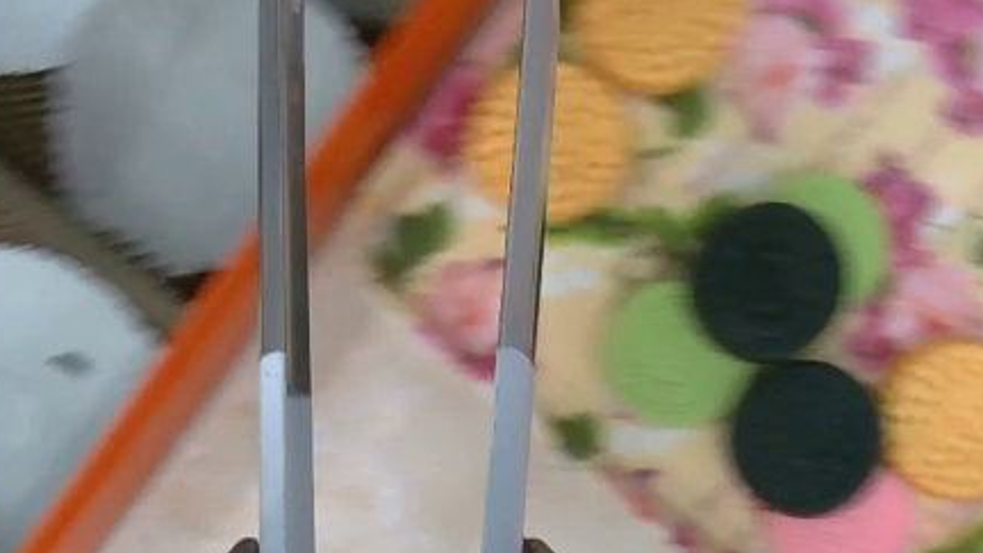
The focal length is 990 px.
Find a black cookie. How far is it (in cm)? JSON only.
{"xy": [808, 415], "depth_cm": 28.6}
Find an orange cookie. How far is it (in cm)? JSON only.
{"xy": [963, 394], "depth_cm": 28.9}
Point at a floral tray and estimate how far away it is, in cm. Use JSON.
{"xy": [981, 64], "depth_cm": 29.5}
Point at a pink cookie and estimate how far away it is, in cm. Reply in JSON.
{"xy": [843, 551], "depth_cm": 29.9}
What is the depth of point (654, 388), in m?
0.299
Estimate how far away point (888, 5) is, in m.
0.296
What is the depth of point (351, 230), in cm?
30.9
